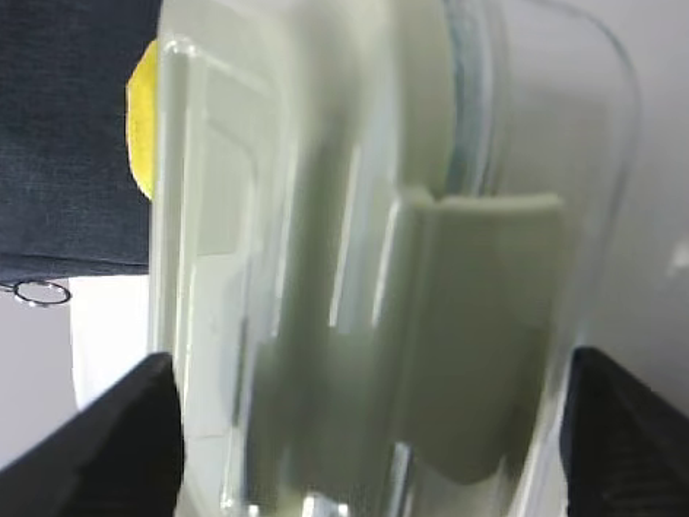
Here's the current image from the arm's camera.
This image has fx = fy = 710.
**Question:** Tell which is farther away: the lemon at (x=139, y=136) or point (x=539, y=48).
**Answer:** It would be the lemon at (x=139, y=136).

